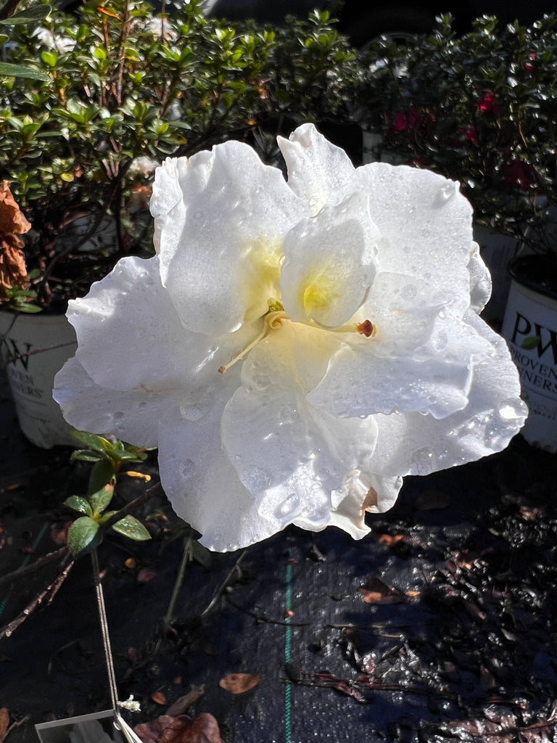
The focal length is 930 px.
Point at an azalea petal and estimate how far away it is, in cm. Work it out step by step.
Position in the image: (299, 441)
Endpoints: (256, 347), (354, 536)
Size in the image = sqrt((354 - 256)^2 + (536 - 347)^2) = 213 px
Actual size: about 3.2 cm
Depth = focal length * actual size / size in the image = 930 * 3.2 / 213 = 14.0 cm
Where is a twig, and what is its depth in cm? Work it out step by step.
Position in the image: (178, 581)
Endpoints: (164, 633), (191, 537)
Size in the image = sqrt((191 - 164)^2 + (633 - 537)^2) = 100 px
Actual size: about 2.8 cm
Depth = focal length * actual size / size in the image = 930 * 2.8 / 100 = 26.0 cm
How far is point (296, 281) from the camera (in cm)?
13.9
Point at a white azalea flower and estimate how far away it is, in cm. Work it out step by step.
Position in the image: (296, 339)
Endpoints: (59, 373), (482, 306)
Size in the image = sqrt((482 - 59)^2 + (373 - 306)^2) = 428 px
Actual size: about 6.4 cm
Depth = focal length * actual size / size in the image = 930 * 6.4 / 428 = 13.9 cm
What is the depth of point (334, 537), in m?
0.331
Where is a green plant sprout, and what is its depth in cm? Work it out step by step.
Position in the image: (102, 493)
Endpoints: (93, 548), (109, 440)
Size in the image = sqrt((109 - 93)^2 + (548 - 440)^2) = 109 px
Actual size: about 2.4 cm
Depth = focal length * actual size / size in the image = 930 * 2.4 / 109 = 20.5 cm
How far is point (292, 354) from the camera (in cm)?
14.7
